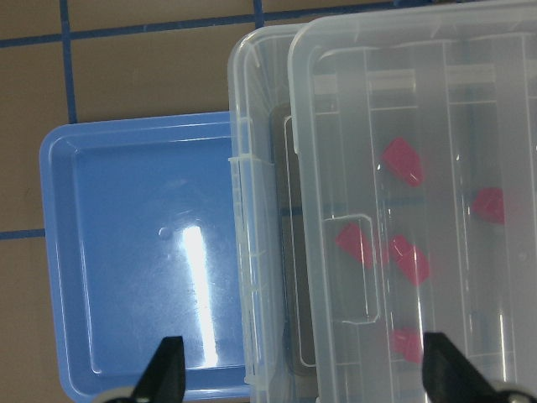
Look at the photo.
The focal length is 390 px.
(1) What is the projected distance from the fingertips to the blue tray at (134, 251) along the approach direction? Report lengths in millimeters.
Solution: About 319 millimeters along the axis.
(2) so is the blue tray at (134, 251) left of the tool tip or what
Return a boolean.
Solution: true
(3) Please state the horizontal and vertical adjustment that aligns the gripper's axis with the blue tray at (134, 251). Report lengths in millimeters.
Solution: It's 181 millimeters to the left and 37 millimeters down in the gripper's frame.
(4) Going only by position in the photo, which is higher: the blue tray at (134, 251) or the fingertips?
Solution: The blue tray at (134, 251) is higher in the photo.
